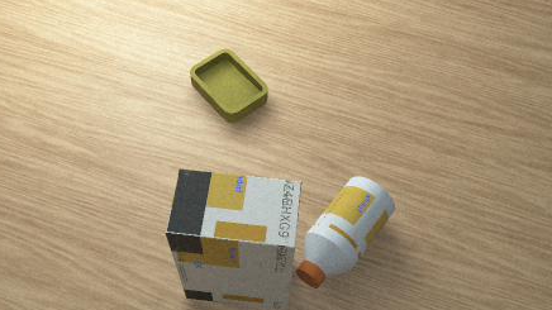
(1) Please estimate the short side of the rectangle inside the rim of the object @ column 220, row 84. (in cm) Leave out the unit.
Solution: 5
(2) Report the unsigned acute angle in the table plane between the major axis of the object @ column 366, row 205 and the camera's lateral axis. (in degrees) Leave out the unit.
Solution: 53
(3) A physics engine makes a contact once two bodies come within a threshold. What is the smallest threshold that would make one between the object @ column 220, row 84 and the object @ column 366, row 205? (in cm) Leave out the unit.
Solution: 16
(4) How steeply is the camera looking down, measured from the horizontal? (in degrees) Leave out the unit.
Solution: 58
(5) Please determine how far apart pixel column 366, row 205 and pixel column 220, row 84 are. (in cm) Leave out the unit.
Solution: 27
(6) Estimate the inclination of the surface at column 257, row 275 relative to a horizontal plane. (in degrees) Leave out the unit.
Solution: 90
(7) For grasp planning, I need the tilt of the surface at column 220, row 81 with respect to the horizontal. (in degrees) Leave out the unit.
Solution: 0
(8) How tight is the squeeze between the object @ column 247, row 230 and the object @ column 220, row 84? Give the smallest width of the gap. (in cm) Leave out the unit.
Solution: 17
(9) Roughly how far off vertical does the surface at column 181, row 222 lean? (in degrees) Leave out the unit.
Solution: 90
